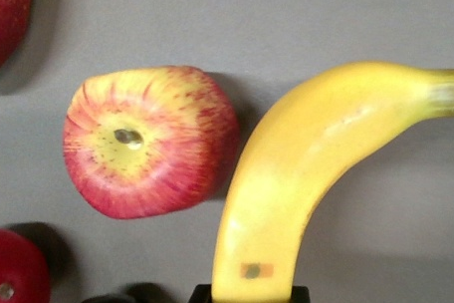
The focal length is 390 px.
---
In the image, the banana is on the right.
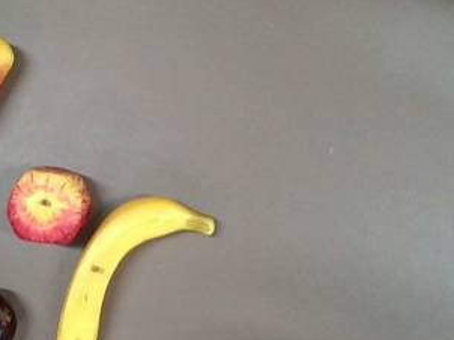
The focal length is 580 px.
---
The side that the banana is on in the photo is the left.
